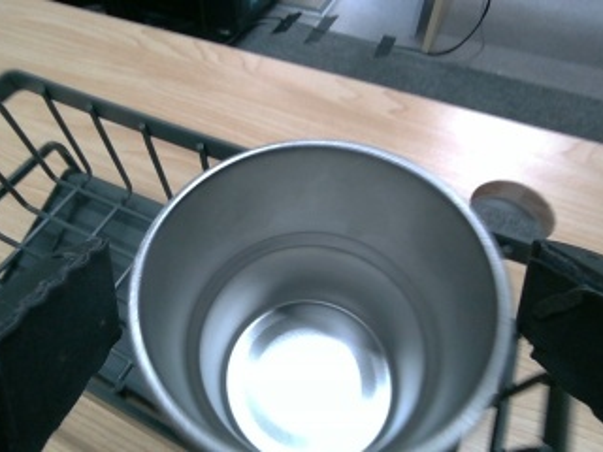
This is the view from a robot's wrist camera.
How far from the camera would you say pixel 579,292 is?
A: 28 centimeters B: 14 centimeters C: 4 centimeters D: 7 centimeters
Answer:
D
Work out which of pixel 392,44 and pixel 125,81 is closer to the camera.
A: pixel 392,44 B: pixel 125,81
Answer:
B
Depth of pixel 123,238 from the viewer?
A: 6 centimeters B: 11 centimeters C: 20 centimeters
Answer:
C
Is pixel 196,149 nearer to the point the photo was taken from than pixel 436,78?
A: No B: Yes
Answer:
B
